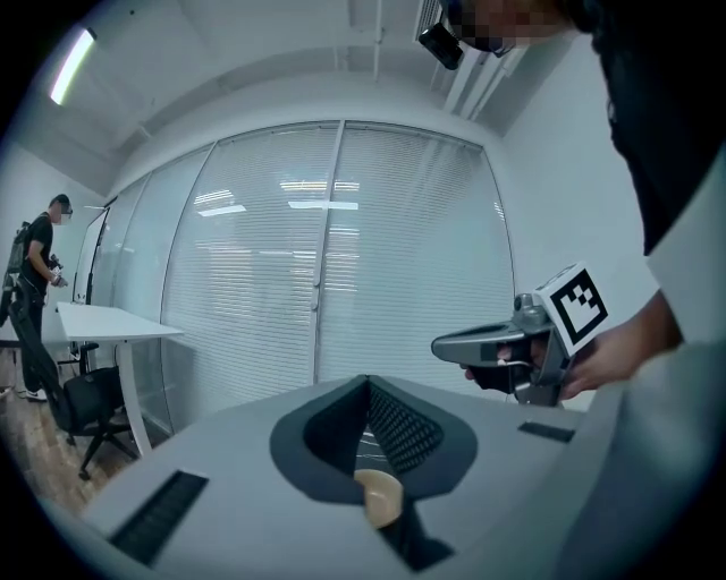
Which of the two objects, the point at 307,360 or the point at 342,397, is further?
the point at 307,360

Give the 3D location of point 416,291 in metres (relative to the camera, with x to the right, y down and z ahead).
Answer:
(0.259, 0.005, 0.796)

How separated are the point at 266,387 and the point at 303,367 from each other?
0.791ft

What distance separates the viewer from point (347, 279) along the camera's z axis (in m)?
0.80

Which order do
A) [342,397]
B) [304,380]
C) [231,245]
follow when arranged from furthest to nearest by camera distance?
1. [231,245]
2. [304,380]
3. [342,397]

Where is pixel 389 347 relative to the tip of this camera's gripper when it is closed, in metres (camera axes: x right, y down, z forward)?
(0.116, 0.209, 0.651)

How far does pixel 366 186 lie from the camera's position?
2.841 feet

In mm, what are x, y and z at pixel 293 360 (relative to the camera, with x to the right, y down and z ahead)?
(-328, 332, 738)

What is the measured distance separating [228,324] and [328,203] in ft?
2.74

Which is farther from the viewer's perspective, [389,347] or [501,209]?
[501,209]

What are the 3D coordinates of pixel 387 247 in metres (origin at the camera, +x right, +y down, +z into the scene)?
(0.121, -0.213, 0.820)

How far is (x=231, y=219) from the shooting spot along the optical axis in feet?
2.71

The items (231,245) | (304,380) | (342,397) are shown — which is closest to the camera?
(342,397)

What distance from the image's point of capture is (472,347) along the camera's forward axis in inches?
6.35

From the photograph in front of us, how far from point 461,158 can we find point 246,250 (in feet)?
4.95

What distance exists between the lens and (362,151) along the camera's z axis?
0.90 m

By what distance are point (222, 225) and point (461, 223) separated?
1.40m

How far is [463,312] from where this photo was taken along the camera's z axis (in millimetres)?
786

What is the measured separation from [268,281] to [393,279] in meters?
0.61

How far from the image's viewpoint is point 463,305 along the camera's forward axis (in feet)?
2.60

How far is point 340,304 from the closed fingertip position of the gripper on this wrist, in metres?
0.68

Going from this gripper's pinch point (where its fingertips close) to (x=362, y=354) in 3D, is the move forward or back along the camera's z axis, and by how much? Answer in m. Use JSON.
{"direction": "forward", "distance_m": 0.646}

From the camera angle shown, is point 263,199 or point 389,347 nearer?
point 389,347

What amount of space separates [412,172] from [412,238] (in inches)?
17.80

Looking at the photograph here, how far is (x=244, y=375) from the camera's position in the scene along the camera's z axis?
721 millimetres

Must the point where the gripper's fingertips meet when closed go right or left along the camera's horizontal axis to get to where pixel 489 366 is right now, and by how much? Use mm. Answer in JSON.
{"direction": "right", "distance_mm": 127}

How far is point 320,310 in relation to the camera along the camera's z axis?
776 millimetres
